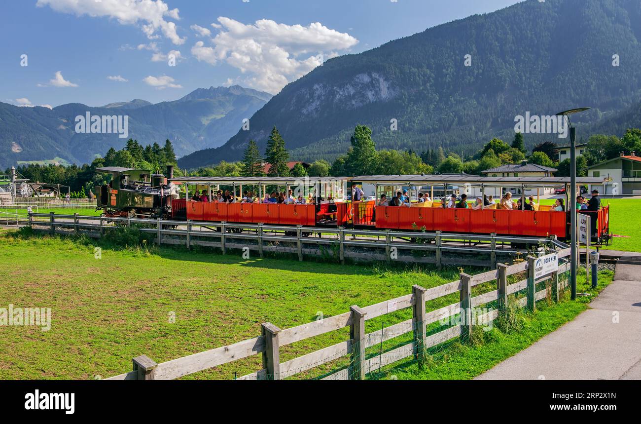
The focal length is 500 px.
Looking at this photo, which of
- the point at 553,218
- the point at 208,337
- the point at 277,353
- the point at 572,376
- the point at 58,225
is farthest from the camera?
the point at 58,225

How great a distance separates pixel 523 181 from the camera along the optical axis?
19094 millimetres

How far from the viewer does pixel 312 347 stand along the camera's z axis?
9969mm

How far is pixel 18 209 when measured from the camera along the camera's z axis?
57250 millimetres

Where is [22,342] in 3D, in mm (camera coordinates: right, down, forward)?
(-6415, 2806, 10719)

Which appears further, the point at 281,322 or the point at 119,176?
the point at 119,176

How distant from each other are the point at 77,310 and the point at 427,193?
15.6 meters

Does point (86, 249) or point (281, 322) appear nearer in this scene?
point (281, 322)

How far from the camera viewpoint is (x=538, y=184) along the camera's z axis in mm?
19109

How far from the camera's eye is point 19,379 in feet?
28.0

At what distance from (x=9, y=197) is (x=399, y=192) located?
203 feet

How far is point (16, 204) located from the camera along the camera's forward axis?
5875 cm

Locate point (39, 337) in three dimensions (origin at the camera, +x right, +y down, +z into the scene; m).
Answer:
(-6.25, 2.79, 11.04)

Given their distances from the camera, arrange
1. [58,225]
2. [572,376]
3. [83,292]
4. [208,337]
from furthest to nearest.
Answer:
[58,225] > [83,292] > [208,337] > [572,376]

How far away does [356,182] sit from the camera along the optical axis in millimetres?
24781

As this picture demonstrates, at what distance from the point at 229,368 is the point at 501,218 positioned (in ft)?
46.4

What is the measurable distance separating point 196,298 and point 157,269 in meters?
5.64

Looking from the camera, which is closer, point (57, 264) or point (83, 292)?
point (83, 292)

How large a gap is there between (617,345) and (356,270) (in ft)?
34.0

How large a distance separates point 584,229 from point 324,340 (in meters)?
9.14

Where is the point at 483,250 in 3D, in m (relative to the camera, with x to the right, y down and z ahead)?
(5.58, 1.33, 17.02)

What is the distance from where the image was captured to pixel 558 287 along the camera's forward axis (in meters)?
12.1
